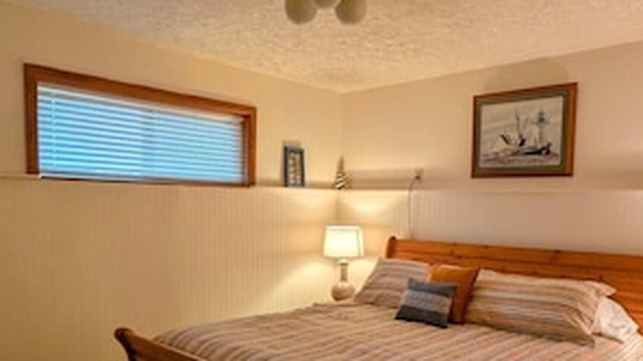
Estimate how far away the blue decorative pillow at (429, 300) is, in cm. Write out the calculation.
Opposite edges: (400, 298), (452, 307)
True size ≈ 30.8 cm
Apparent size = sqrt((452 - 400)^2 + (307 - 298)^2) = 53 px
Focal length ≈ 540 px
Depth = focal length * true size / apparent size = 540 * 30.8 / 53 = 313.8 cm
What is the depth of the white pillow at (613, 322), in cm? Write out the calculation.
Opposite edges: (594, 326), (638, 326)
True size ≈ 23.9 cm
Apparent size = 638 - 594 = 44 px
Depth = focal length * true size / apparent size = 540 * 23.9 / 44 = 293.3 cm
